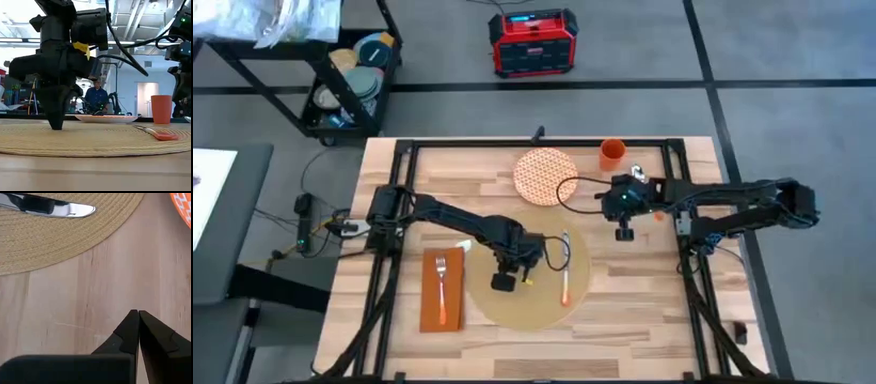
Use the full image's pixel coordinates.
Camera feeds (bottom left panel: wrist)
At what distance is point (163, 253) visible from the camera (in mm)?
186

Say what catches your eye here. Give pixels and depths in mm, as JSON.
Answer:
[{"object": "knife", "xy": [35, 205], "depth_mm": 183}]

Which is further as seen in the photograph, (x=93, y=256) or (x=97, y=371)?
(x=93, y=256)

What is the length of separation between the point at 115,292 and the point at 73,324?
52 mm

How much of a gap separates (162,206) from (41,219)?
13.8cm

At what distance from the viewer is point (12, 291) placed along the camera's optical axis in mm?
169

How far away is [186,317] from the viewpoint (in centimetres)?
17.4

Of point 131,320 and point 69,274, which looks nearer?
point 131,320

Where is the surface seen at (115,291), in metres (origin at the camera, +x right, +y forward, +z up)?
(0.021, 0.175, -0.004)

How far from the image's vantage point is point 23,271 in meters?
0.172

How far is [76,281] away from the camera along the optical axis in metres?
0.174

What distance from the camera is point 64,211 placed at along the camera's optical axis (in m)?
0.183

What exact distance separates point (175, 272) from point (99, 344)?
11.3 cm

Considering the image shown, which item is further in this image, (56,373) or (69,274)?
(69,274)

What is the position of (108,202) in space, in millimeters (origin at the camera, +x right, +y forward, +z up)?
(14, 190, 95)

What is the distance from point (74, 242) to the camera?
18.0 cm

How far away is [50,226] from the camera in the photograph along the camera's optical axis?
18.1cm

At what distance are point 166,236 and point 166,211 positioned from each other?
1.29 inches
